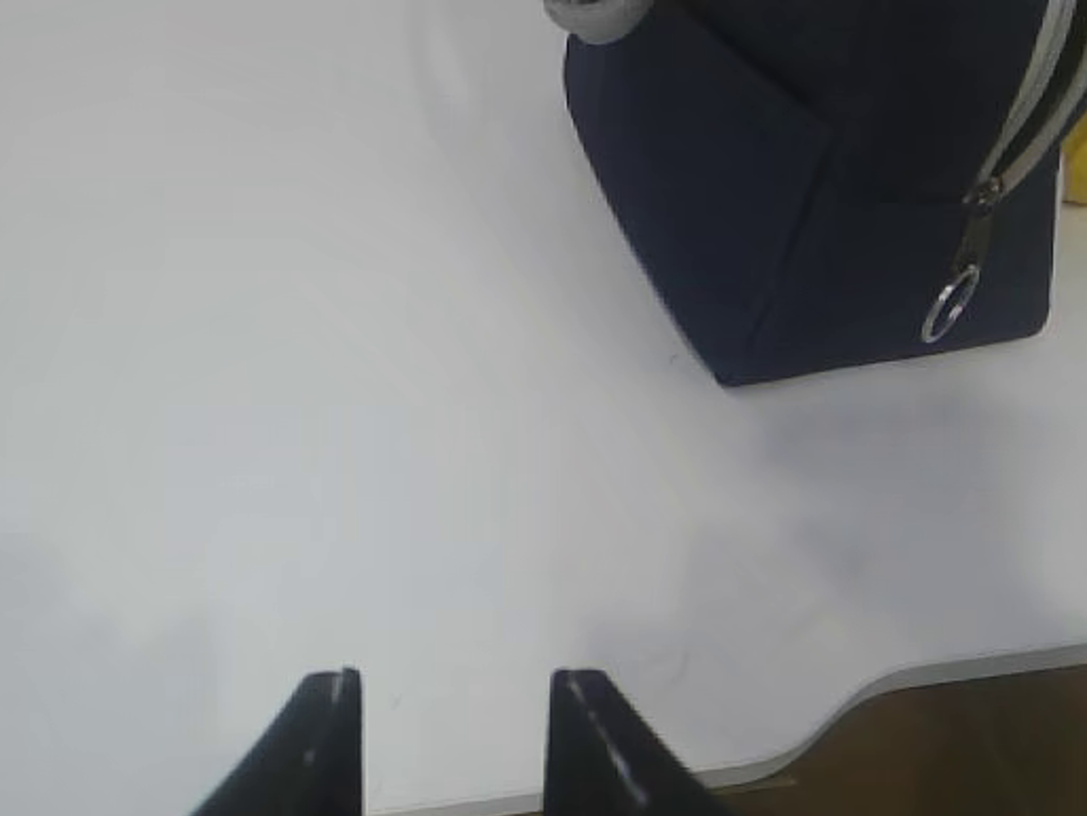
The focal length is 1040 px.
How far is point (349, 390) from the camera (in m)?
0.440
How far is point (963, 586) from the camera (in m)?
0.374
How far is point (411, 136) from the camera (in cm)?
54.5
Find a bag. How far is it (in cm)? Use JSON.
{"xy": [817, 191], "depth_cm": 34.2}
